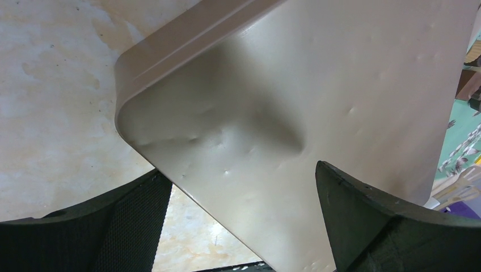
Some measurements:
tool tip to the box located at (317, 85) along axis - 2.2 centimeters
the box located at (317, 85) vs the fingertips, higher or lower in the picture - higher
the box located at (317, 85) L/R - right
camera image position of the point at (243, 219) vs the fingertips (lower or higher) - lower
